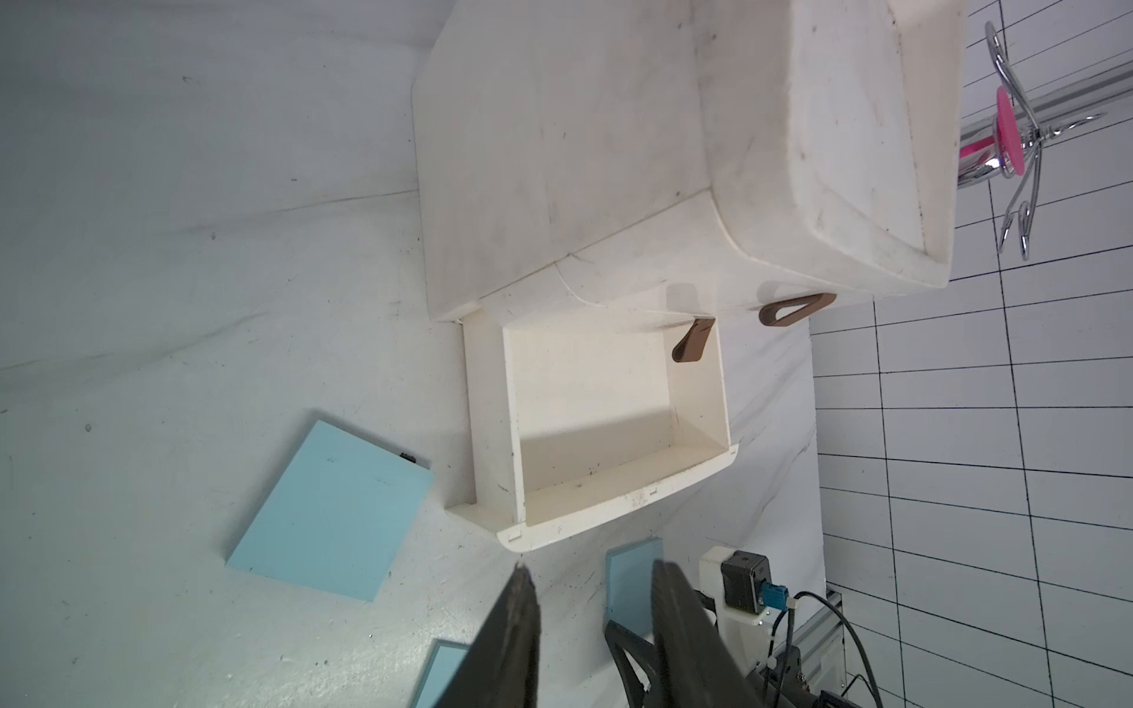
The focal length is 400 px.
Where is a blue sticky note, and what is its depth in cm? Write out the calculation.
Position in the image: (328, 529)
Endpoints: (273, 490), (396, 552)
Span in pixels = sqrt((396 - 273)^2 + (552 - 490)^2) = 138 px
Real span ≈ 7.7 cm
Depth = focal length * real span / span in pixels = 400 * 7.7 / 138 = 22.3 cm
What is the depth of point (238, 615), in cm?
20.4
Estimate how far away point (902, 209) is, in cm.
24.7
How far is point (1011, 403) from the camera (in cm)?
57.8
